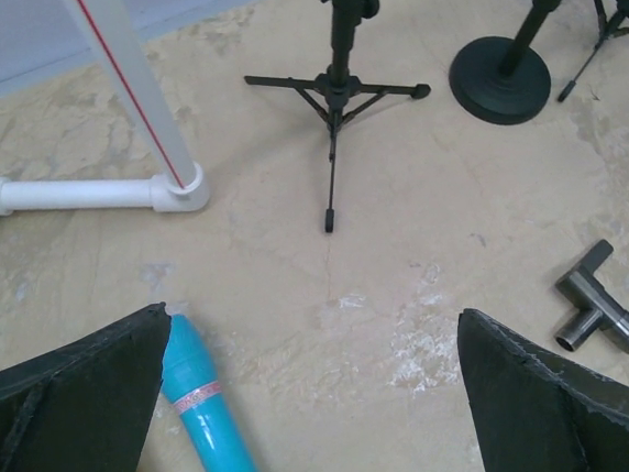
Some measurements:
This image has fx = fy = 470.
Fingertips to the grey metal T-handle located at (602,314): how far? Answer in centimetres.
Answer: 35.4 cm
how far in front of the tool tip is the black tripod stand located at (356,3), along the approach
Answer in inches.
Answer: 10.3 in
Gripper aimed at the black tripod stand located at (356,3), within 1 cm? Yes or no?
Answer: No
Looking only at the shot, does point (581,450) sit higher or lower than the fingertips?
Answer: Lower
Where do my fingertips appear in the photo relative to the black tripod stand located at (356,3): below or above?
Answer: Below
